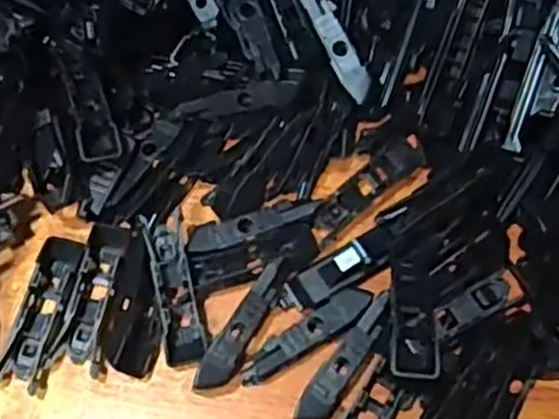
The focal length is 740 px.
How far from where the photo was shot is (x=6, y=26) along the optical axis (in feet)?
1.052

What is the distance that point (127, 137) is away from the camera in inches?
13.86

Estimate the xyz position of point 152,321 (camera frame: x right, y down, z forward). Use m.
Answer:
(-0.056, 0.049, 0.331)

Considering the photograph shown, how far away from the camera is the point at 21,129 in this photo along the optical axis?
1.119 feet

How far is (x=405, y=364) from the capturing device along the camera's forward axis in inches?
12.14

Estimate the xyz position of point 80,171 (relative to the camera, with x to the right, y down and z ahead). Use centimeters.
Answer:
(-9.1, -1.8, 33.7)

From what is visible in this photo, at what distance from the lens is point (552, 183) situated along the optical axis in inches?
13.85

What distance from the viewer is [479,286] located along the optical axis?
0.327 m

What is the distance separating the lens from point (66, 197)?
33.4 centimetres

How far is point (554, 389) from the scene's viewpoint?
1.100 ft

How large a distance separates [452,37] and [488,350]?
0.149 m

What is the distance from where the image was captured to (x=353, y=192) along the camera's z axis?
1.202 ft

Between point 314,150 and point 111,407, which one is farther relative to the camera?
point 314,150

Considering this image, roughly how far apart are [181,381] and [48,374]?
2.31 inches

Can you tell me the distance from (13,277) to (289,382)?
0.136 metres

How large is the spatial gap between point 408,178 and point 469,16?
86 millimetres

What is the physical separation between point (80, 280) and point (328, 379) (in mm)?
119

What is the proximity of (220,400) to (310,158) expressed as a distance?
0.121 m

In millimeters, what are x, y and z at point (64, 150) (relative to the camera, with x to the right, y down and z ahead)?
(-97, -27, 334)

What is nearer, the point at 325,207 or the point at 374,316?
the point at 374,316
